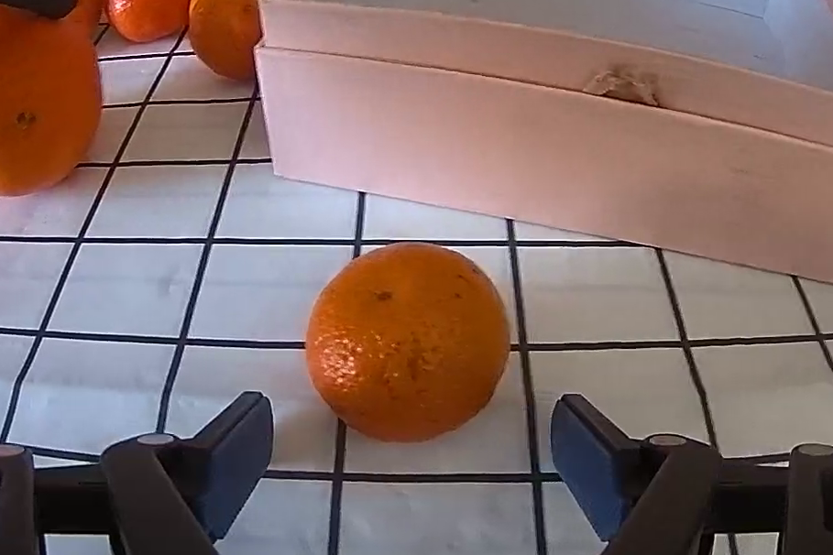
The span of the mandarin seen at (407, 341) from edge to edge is 4.6 cm.
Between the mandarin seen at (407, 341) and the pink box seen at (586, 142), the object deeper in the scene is the pink box.
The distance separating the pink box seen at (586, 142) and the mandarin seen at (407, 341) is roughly 8.5 cm.
